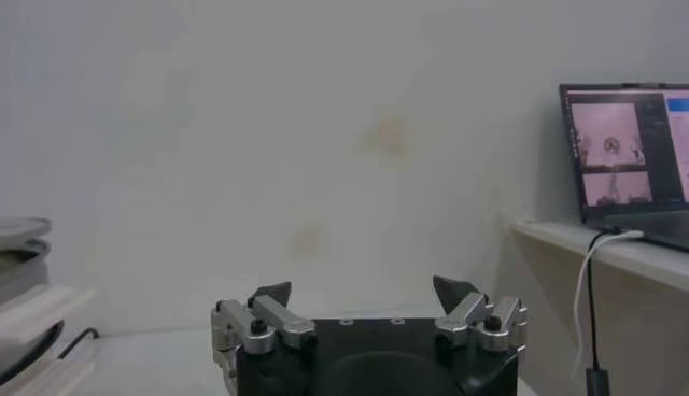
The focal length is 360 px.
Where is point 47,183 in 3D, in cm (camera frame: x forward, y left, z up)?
(55.2, 47.1, 3.3)

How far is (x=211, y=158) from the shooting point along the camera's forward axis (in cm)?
58.3

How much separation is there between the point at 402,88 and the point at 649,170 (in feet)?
1.57

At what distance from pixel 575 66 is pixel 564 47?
0.136 ft

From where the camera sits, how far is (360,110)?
0.61 metres

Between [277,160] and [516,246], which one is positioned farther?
[516,246]

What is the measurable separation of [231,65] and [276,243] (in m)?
0.30

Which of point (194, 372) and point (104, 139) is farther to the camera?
point (104, 139)

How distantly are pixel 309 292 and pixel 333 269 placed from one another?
5.9 centimetres

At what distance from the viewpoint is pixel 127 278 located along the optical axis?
585 millimetres

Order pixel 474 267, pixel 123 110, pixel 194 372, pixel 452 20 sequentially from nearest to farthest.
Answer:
pixel 194 372 < pixel 123 110 < pixel 452 20 < pixel 474 267

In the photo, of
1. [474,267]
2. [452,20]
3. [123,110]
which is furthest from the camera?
[474,267]

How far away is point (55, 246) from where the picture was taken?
1.851 ft

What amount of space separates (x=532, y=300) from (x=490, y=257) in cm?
13.8

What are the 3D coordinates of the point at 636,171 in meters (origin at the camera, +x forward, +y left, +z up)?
(0.639, -0.527, 0.060)

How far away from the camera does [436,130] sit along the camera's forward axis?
0.64 metres

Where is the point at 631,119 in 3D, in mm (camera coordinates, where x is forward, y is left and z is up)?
(655, -530, 158)

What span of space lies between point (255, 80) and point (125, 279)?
39.4 cm

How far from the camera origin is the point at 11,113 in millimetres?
532

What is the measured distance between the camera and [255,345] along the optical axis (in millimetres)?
143

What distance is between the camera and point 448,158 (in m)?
0.65

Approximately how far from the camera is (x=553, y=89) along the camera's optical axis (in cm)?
67.1

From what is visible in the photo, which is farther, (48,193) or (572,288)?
(572,288)
